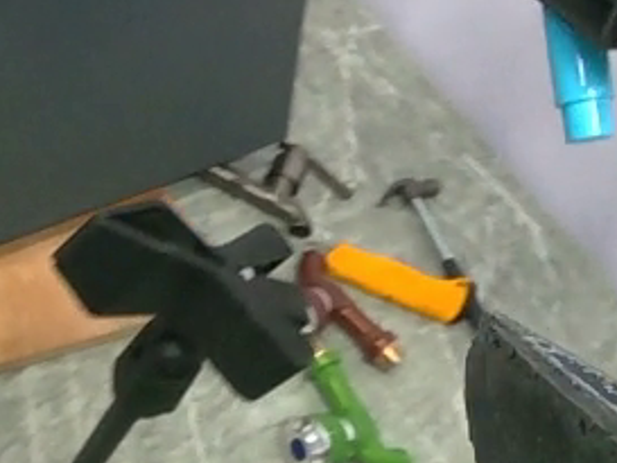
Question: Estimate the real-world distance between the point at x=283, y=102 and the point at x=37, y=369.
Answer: 0.297 m.

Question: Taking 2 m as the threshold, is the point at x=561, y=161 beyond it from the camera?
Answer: No.

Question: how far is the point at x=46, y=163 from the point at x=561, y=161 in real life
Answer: 0.556 m.

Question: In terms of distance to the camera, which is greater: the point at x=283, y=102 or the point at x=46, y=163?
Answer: The point at x=283, y=102.

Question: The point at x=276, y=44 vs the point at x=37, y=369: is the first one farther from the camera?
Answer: Yes.

